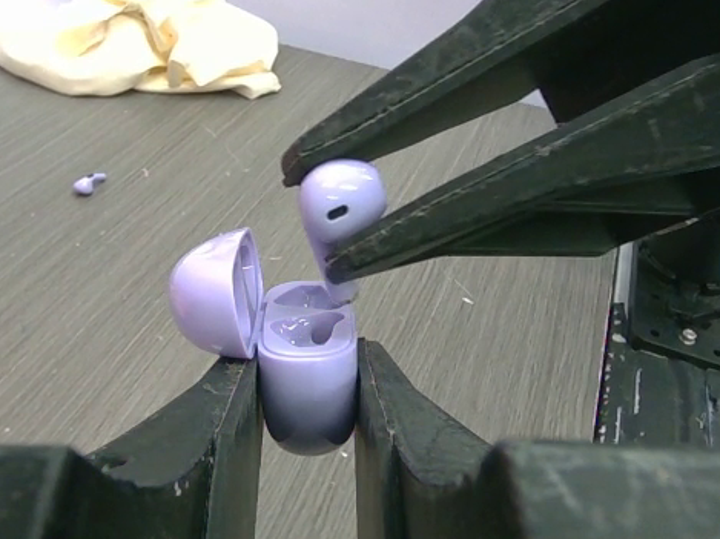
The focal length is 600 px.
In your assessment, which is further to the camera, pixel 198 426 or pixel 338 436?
pixel 338 436

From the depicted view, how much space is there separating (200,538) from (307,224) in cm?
5.9

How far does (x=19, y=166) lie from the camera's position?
506mm

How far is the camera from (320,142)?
0.353ft

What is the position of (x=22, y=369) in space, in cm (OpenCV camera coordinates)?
(-20.5, 6.1, 34.8)

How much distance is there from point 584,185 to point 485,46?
0.03 meters

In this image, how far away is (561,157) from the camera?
0.328 ft

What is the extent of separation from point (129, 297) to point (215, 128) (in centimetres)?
24.4

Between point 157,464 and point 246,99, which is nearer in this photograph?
point 157,464

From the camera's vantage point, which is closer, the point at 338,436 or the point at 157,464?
the point at 157,464

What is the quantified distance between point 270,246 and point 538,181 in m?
0.37

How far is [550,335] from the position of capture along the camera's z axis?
0.42m

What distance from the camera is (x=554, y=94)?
15.0 centimetres

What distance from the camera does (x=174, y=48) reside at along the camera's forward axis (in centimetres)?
59.8

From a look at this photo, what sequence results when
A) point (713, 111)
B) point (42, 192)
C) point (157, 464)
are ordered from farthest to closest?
point (42, 192)
point (713, 111)
point (157, 464)

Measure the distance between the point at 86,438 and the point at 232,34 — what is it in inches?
18.61

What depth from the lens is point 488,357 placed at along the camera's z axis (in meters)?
0.40

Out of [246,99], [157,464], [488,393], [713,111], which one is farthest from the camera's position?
[246,99]

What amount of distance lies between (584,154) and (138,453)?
0.08 metres

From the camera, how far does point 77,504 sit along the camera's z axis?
38 mm

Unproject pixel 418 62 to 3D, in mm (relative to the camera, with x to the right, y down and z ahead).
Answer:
(10, -35, 104)

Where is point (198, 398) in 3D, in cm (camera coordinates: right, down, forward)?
(-2.7, 2.2, 9.9)

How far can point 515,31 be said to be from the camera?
0.332ft
